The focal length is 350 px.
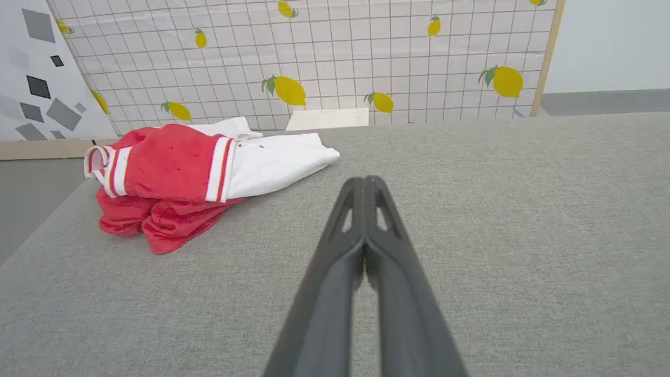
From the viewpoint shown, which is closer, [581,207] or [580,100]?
[581,207]

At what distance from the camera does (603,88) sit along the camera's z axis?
1.036m

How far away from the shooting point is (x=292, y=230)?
0.301m

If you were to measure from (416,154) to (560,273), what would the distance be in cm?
18.1

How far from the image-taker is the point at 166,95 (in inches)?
38.63

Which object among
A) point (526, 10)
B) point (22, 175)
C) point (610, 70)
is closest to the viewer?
point (526, 10)

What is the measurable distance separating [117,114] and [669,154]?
1.240 meters

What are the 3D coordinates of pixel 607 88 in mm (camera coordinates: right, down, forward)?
(886, -325, 1035)

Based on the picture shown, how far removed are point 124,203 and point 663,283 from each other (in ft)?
1.362

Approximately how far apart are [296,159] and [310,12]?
2.001 feet

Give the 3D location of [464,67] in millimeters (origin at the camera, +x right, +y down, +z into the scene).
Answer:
(337, -317, 855)

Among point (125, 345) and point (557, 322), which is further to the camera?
point (125, 345)

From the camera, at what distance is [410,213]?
30.1 cm

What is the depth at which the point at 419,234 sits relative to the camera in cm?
28.1

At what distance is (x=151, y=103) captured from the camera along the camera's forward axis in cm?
100.1

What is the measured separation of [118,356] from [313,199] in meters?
0.185

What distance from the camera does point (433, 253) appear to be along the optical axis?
0.264 metres

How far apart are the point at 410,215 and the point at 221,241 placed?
6.49 inches

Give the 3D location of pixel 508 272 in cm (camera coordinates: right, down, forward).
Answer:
(12.5, 6.1, 24.5)

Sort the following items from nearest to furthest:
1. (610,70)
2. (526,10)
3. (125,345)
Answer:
1. (125,345)
2. (526,10)
3. (610,70)

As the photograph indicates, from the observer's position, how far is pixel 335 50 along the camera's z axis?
85.8 centimetres

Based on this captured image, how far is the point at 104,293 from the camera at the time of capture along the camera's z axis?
278 millimetres
